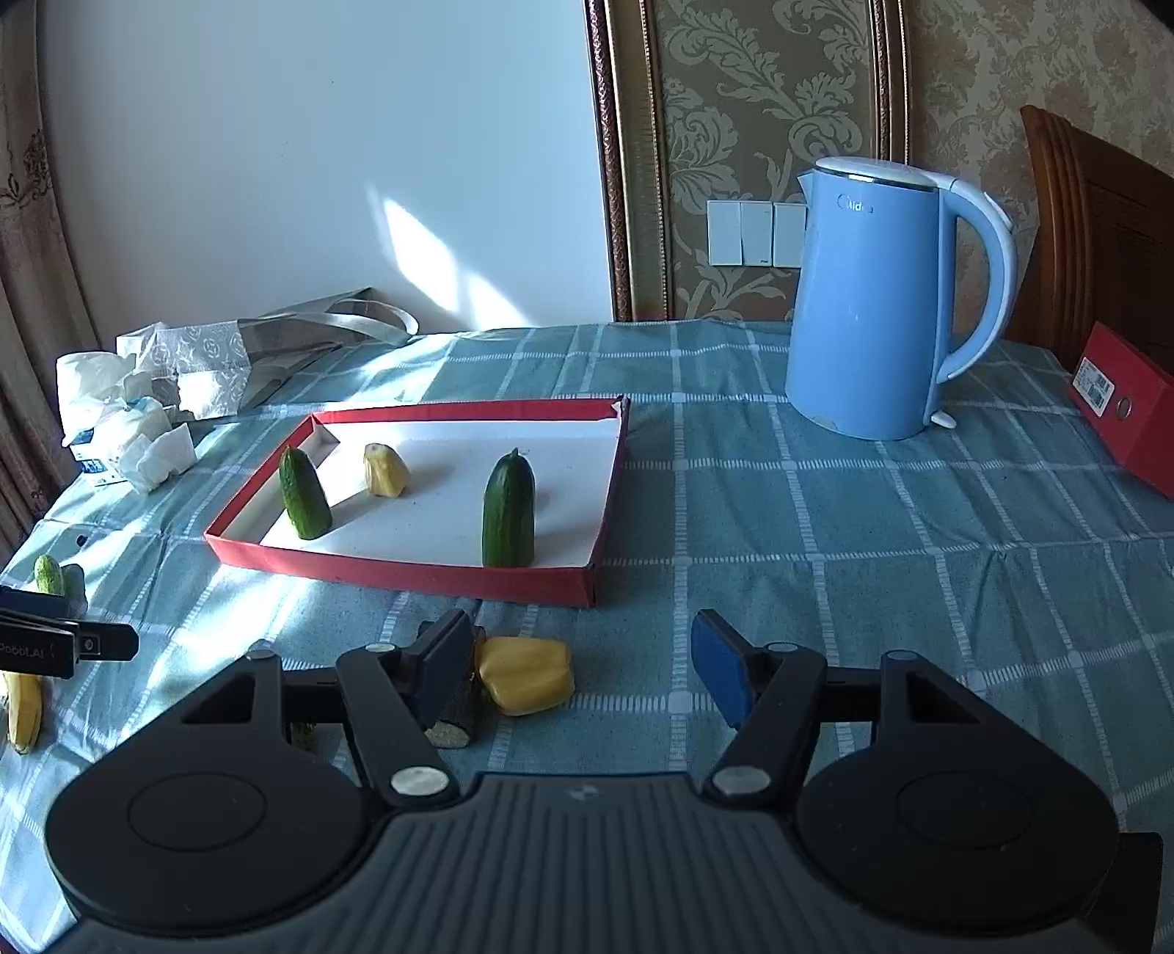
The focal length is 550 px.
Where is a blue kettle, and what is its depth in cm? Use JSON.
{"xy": [870, 362], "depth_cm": 40.2}
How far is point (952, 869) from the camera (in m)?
0.035
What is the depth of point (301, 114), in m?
0.649
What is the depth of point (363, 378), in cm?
62.3
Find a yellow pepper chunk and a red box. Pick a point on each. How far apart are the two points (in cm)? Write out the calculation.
Yellow pepper chunk: at (527, 677), depth ~ 26.9 cm
Red box: at (442, 525), depth ~ 39.7 cm
Offset in the image plane ~ 10.3 cm
Depth offset = 39.7 - 26.9 = 12.8 cm
Straight-line distance = sqrt(offset in the image plane**2 + depth offset**2) = sqrt(10.3**2 + 12.8**2) = 16.4 cm
